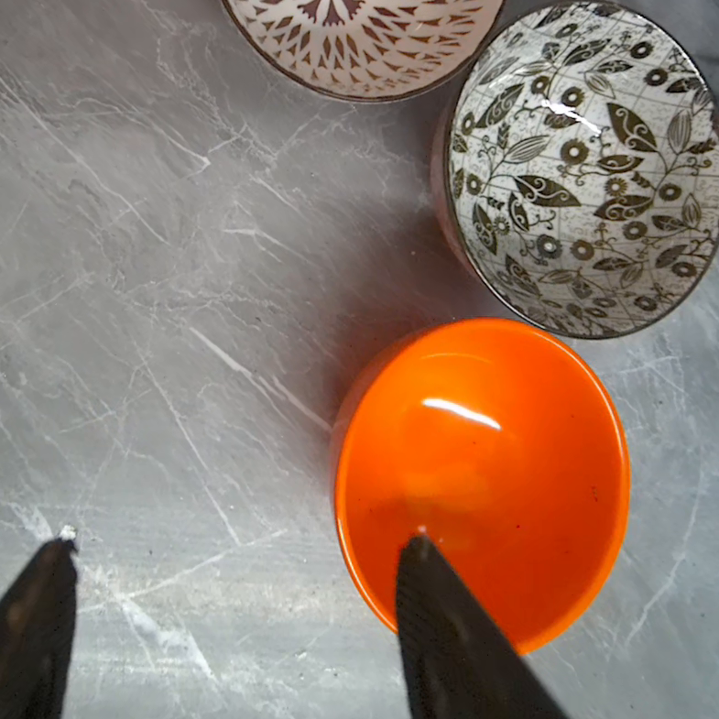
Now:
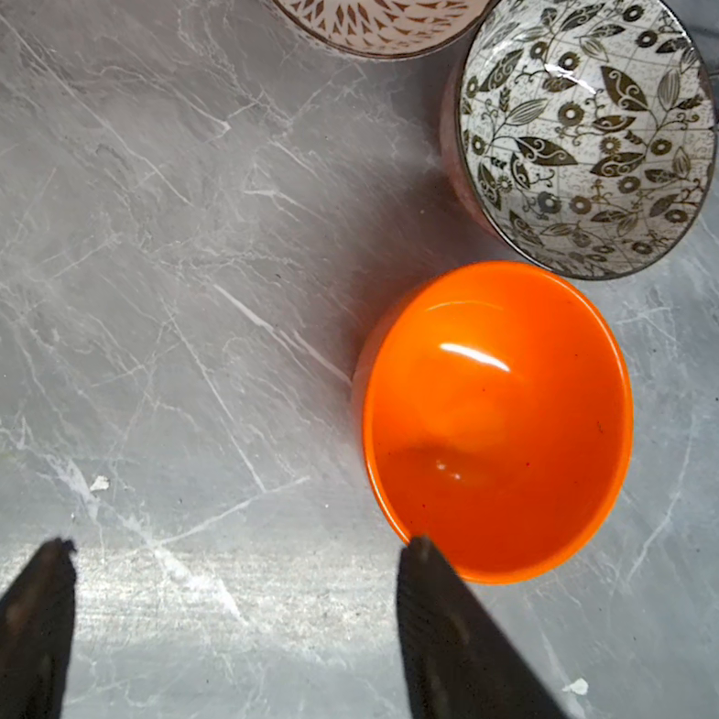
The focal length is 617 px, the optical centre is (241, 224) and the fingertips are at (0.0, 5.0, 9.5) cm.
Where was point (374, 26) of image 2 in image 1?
[362, 59]
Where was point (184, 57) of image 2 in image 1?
[163, 88]
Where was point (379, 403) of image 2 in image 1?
[356, 460]
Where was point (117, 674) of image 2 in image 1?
out of view
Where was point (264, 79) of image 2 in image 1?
[247, 112]
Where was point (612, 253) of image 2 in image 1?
[613, 307]
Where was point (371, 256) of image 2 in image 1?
[357, 299]
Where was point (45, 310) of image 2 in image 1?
[12, 352]
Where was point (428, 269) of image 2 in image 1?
[417, 314]
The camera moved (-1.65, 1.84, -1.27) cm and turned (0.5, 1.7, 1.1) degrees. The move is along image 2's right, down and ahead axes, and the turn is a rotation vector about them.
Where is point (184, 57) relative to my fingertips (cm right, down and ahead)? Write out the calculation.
In image 1: (163, 88)
Lens distortion: small
Without the rotation = (163, 88) rotated by (-0.5, -1.7, -1.1) degrees = (142, 95)
Parallax in x = 142 − 184 = -42 px
Pixels from centre = 142 − 241 = -99 px
Depth = (focal length × move right − pixels from centre × move ahead) ÷ parallax = (617 × (-1.65) − (-99) × (-1.27)) ÷ (-42) = (-1018.05 − 125.73) ÷ (-42) = -1143.78 ÷ (-42) = 27.2 cm
Right of the camera ≈ -2.5 cm
Down from the camera ≈ -6.9 cm
From the fingertips = (right, down, depth) − fingertips = (-2.5, -6.9, 27.2) − (0.0, 5.0, 9.5) = (-2.5, -11.9, 17.7) cm
Would closing now pinch that exact spot? no
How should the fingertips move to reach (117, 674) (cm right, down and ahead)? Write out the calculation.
In image 1: out of view, so can't triangulate
Depth by eye ≈ 25.5 cm
Right of the camera ≈ -5.1 cm
Down from the camera ≈ 17.4 cm
From the fingertips = (right, down, depth) − fingertips = (-5.1, 17.4, 25.5) − (0.0, 5.0, 9.5) = (-5.1, 12.4, 16.0) cm
Would closing now pinch that exact spot? no
